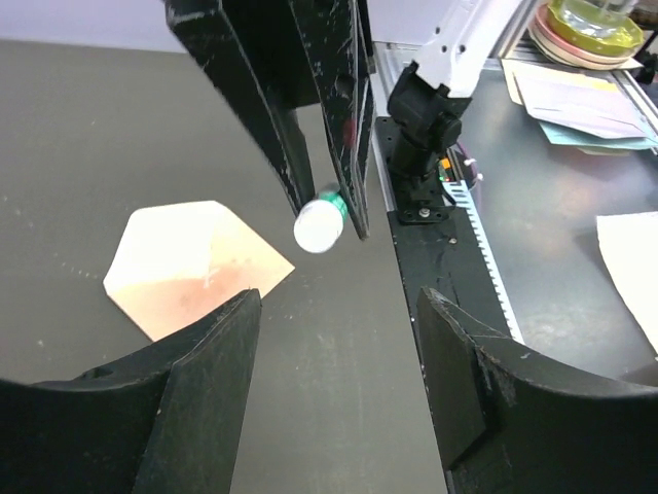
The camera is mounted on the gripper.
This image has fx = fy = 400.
[INFO] the spot at (331,241) z distance from camera: 163 millimeters
[INFO] the spot at (317,329) camera distance: 430 millimeters
[INFO] Euclidean distance the spot at (287,55) to the spot at (492,221): 444 millimeters
